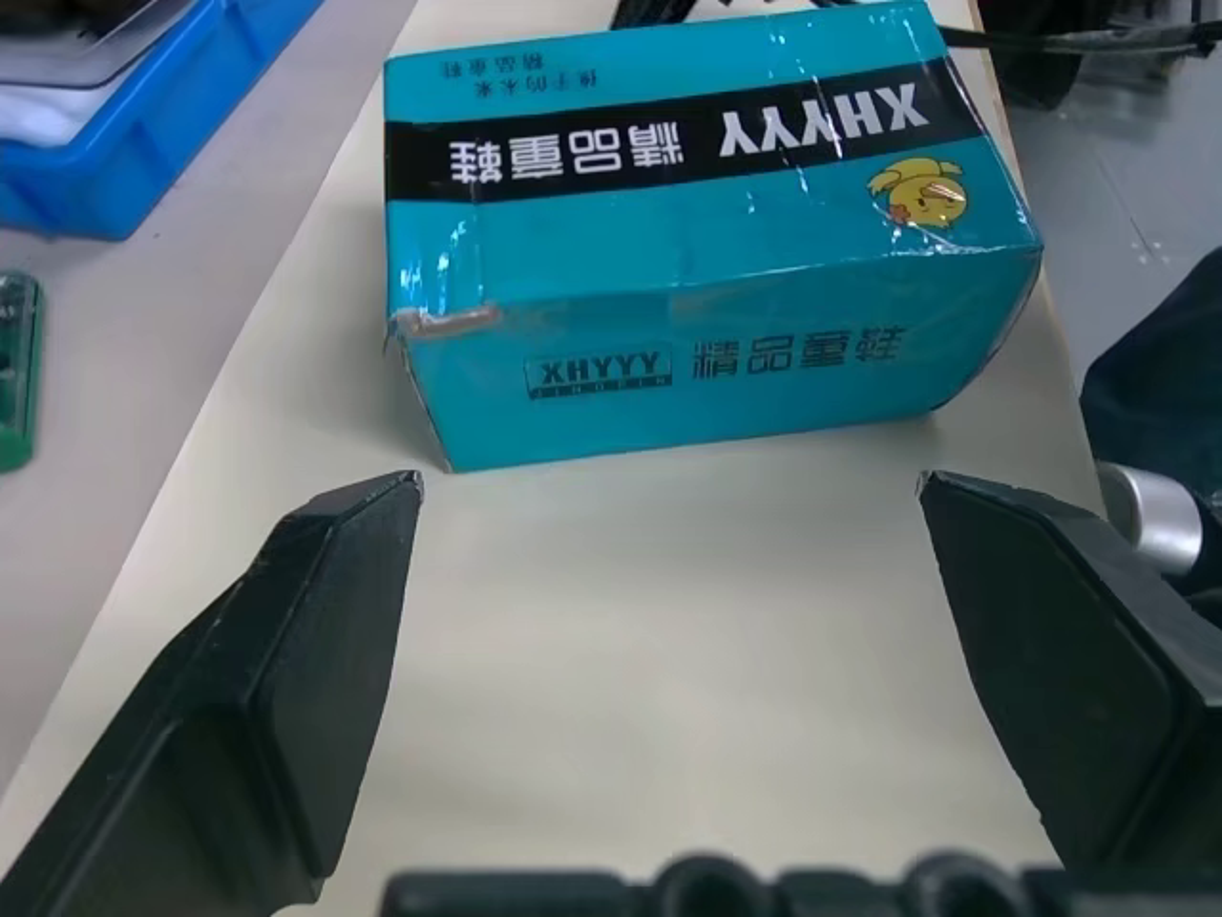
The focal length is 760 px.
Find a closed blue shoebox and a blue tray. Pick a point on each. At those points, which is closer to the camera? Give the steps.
Closed blue shoebox: at (697, 251), depth ~ 23.9 cm
Blue tray: at (134, 115), depth ~ 37.2 cm
Compare the depths: 23.9 < 37.2
Closer: closed blue shoebox
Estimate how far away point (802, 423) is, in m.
0.294
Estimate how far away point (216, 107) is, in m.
0.438
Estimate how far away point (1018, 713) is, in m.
0.078
